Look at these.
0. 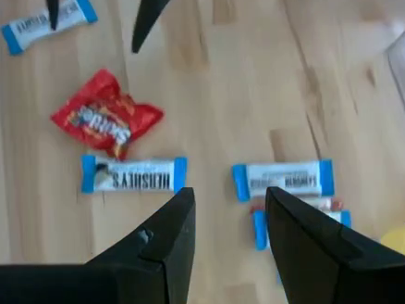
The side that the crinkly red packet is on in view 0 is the left.
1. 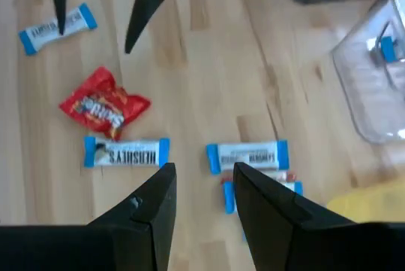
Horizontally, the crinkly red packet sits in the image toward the left.
